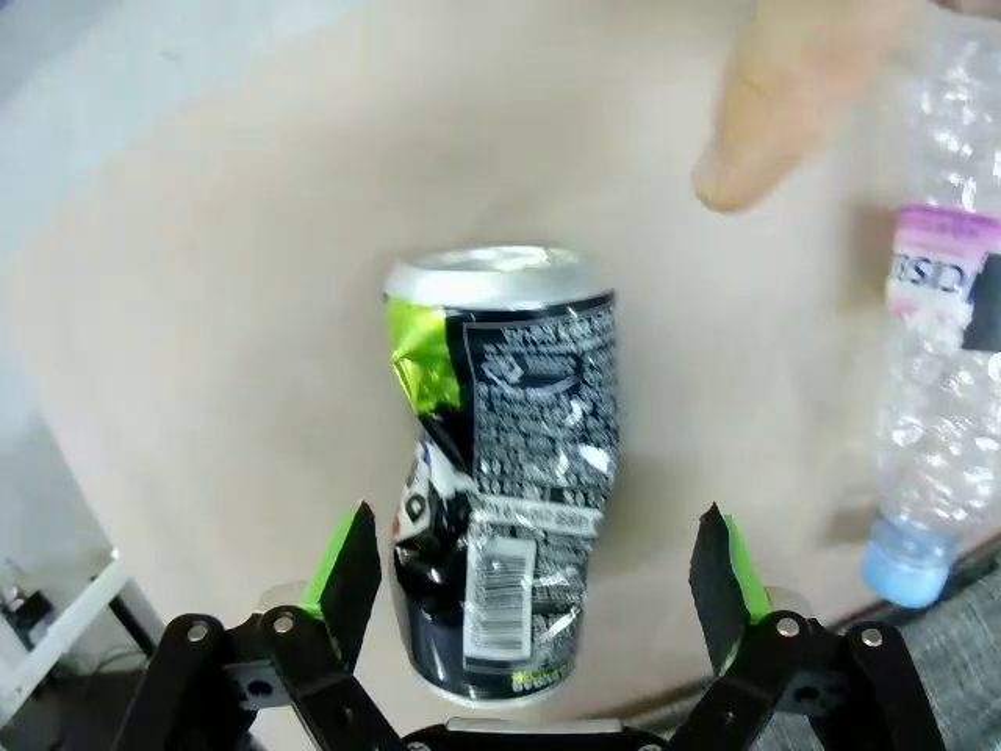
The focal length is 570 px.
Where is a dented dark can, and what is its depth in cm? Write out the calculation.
Location: (504, 515)
Edges: (408, 477), (617, 471)
Span in pixels = sqrt((617 - 408)**2 + (477 - 471)**2) = 209 px
True span ~ 4.9 cm
Distance = focal length * true span / span in pixels = 570 * 4.9 / 209 = 13.4 cm
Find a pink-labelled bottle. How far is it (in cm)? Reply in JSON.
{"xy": [939, 393], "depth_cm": 12.1}
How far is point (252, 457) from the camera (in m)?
0.169
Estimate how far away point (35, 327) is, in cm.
15.9
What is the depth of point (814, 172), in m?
0.139
